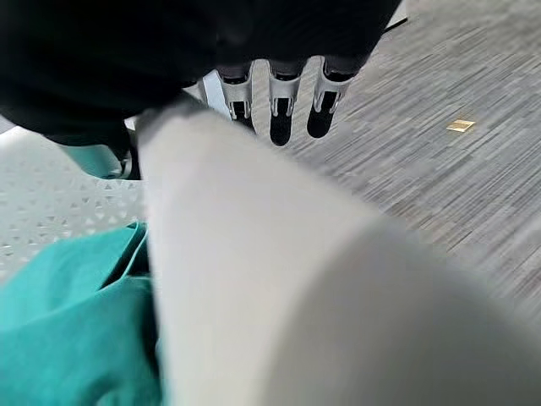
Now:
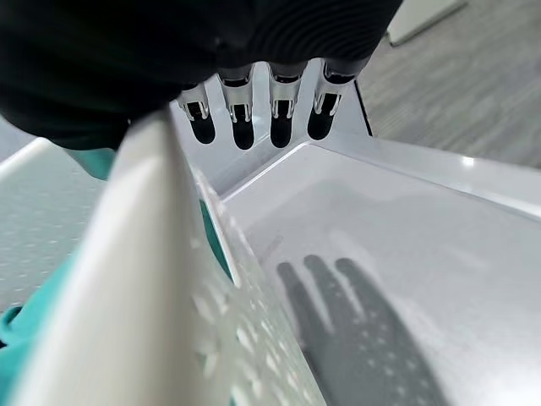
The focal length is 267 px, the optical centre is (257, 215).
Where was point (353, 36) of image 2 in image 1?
on the gripper
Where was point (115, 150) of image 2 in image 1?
on the gripper
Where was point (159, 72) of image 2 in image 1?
on the gripper
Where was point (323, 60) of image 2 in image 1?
on the gripper
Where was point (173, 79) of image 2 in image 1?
on the gripper
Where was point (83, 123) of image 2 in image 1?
on the gripper
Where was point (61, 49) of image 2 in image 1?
on the gripper
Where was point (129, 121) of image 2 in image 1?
on the gripper
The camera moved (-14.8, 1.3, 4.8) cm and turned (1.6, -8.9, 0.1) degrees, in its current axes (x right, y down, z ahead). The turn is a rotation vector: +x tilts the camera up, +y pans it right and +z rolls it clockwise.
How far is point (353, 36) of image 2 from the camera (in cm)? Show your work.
Match in image 1: it moves with the camera, so can't triangulate
Depth by eye ≈ 7.7 cm
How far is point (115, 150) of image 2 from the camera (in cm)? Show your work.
Match in image 1: it moves with the camera, so can't triangulate
Depth by eye ≈ 7.5 cm
